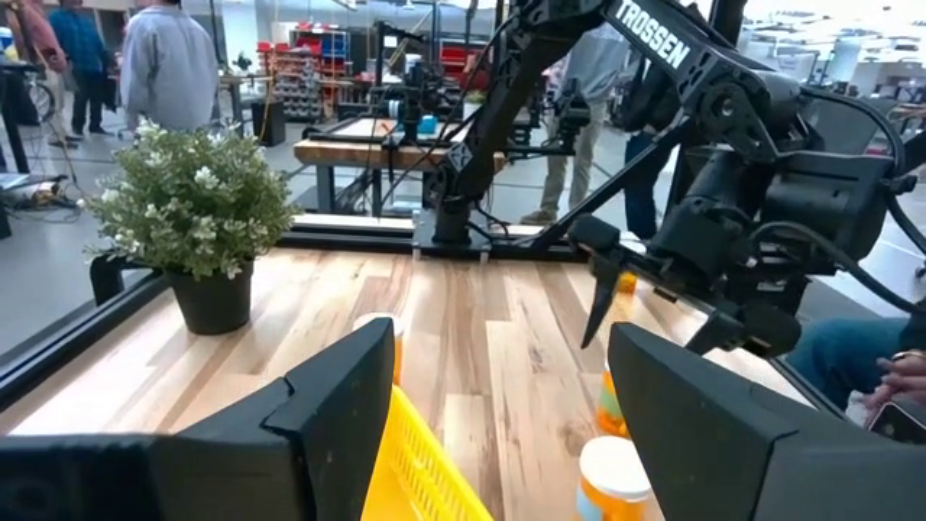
- Does the right side of the frame lie nearer to the pill bottle at (612, 494) than the left side does? Answer in JSON.
- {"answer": "yes"}
- Pushing the pill bottle at (612, 494) leftward: does that bring it nearer the image centre? Answer in JSON.
- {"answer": "yes"}
